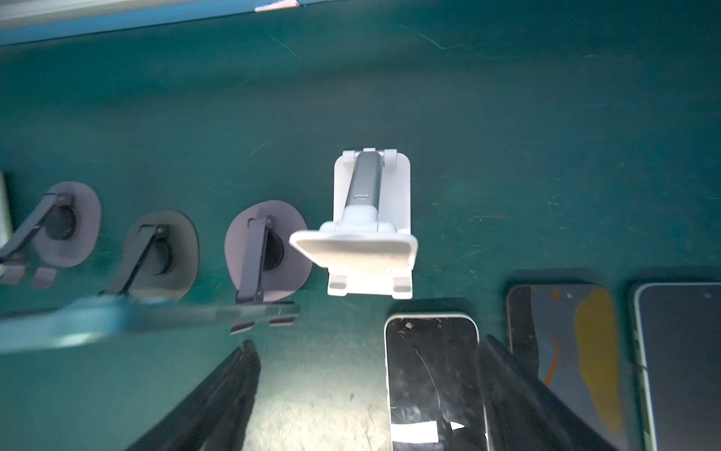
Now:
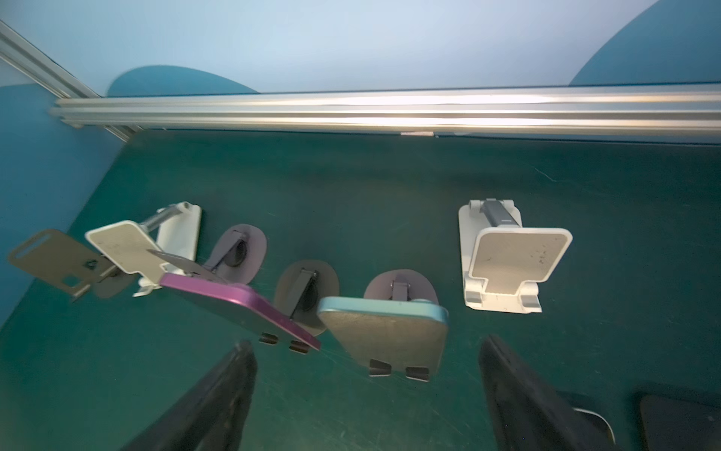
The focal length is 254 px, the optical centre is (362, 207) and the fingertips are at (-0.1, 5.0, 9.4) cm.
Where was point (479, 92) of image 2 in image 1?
out of view
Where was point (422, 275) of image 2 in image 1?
[289, 204]
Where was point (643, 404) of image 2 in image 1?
[510, 295]
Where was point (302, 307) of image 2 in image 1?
[151, 272]
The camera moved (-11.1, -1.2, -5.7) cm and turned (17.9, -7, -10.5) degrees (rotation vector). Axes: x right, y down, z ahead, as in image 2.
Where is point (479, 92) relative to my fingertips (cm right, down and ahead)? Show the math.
In image 1: out of view, so can't triangulate
Depth: about 26.4 cm
Right of the camera: about 12.2 cm
Down from the camera: about -11.2 cm
Offset = (right, down, depth) - fingertips = (12.2, -11.2, 26.4) - (-0.1, 5.0, 9.4) = (12.3, -16.2, 17.0) cm
Would closing now pinch that exact spot? no
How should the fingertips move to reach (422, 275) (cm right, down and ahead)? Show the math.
In image 1: (289, 204)
Lens distortion: small
Corrected for the turn = (289, 204) rotated by (-17.9, 7, 10.5) degrees = (314, 273)
Disparity in x = 314 - 422 = -108 px
Pixels from centre = 314 - 362 = -48 px
Depth = (focal length * move right - pixels from centre * move ahead) / disparity = (254 * (-11.1) - (-48) * (-5.7)) / (-108) = (-2819.4 - 273.6) / (-108) = -3093 / (-108) = 28.6 cm
Right of the camera: about 6.8 cm
Down from the camera: about 7.1 cm
Offset = (right, down, depth) - fingertips = (6.8, 7.1, 28.6) - (-0.1, 5.0, 9.4) = (6.9, 2.1, 19.2) cm
Would closing now pinch that exact spot? no
